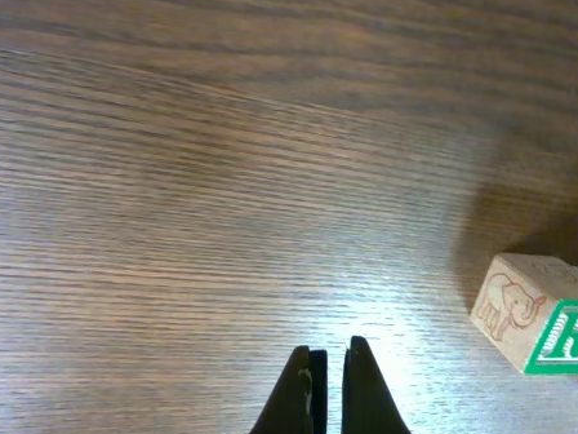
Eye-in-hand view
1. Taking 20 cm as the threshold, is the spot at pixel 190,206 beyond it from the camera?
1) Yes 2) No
2
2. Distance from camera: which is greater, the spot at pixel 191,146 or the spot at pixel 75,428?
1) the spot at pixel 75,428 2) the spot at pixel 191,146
1
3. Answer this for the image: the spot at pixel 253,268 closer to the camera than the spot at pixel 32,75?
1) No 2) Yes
1
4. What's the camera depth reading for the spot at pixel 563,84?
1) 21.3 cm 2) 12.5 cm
2
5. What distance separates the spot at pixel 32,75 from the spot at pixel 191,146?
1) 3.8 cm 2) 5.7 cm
1
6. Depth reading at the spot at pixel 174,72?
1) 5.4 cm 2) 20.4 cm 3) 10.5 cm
3
